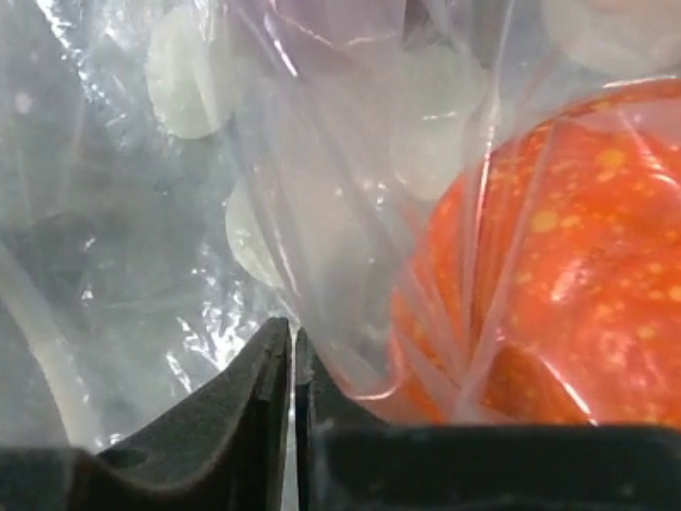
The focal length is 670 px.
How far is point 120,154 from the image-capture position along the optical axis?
0.178m

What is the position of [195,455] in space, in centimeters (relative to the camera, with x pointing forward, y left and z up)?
(7.3, 1.6, -2.2)

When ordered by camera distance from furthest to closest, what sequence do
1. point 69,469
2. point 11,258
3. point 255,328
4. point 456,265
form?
point 11,258
point 255,328
point 456,265
point 69,469

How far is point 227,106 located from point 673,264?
0.329 feet

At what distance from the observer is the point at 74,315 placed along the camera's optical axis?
8.08 inches

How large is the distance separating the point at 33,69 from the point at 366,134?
4.28 inches

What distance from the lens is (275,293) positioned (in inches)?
6.24

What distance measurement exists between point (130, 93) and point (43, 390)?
0.371 feet

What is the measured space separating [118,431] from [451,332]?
0.133 m

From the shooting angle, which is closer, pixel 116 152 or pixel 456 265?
pixel 456 265

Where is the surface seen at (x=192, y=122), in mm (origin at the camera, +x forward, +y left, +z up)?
(161, 36, 32)

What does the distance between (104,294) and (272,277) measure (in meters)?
0.065

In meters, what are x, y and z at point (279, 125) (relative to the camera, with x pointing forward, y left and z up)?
(0.150, 0.014, 0.029)

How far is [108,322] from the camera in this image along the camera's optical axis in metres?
0.197

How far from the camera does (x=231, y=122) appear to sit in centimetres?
15.5

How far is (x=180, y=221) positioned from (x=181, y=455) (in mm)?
106

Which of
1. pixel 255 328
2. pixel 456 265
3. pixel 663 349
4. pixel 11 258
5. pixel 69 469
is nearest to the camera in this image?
pixel 69 469

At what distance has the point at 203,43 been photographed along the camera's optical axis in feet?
0.503

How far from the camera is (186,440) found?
8.0 centimetres

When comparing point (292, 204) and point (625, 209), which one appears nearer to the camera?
point (625, 209)

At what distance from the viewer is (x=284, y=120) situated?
5.87 inches

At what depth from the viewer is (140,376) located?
0.635 feet

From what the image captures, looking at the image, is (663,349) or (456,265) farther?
(456,265)
